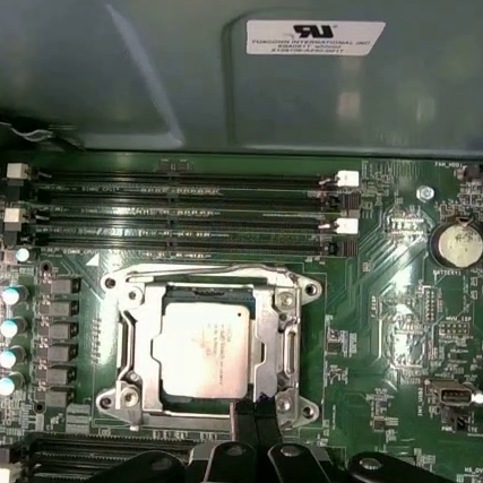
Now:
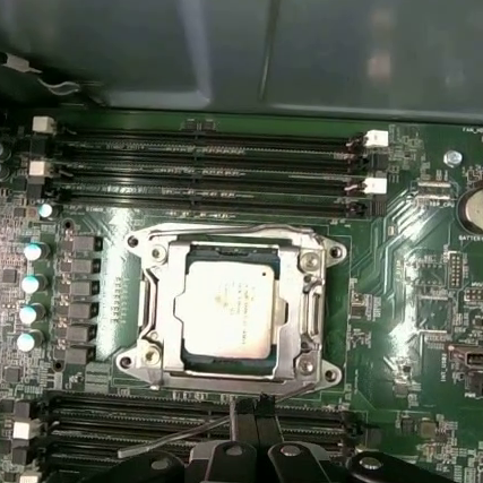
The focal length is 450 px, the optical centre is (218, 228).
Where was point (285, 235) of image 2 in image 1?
[260, 274]
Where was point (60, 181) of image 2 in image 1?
[37, 225]
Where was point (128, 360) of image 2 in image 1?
[108, 400]
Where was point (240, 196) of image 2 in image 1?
[215, 235]
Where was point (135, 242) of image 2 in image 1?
[112, 284]
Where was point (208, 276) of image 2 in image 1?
[184, 317]
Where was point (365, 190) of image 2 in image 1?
[338, 230]
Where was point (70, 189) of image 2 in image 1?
[47, 232]
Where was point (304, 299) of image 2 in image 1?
[280, 337]
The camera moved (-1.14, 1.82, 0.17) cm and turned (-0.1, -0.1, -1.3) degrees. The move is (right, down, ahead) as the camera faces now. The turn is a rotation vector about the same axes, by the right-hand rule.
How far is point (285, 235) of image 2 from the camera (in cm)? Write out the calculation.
In image 1: (260, 274)
Lens distortion: small
Corrected for the turn = (260, 274) rotated by (0.1, 0.1, 1.3) degrees = (260, 274)
Parallax in y = 274 − 235 = 39 px
Pixels from centre = 274 − 228 = 46 px
Depth = (focal length × move down − pixels from centre × move ahead) / parallax = (450 × 1.82 − 46 × 0.17) / 39 = (819 − 7.82) / 39 = 811.18 / 39 = 20.8 cm
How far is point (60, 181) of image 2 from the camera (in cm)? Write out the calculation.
In image 1: (37, 225)
Lens distortion: small
Corrected for the turn = (37, 225) rotated by (0.1, 0.1, 1.3) degrees = (38, 220)
Parallax in y = 220 − 181 = 39 px
Pixels from centre = 220 − 228 = -8 px
Depth = (focal length × move down − pixels from centre × move ahead) / parallax = (450 × 1.82 − (-8) × 0.17) / 39 = (819 − (-1.36)) / 39 = 820.36 / 39 = 21.0 cm
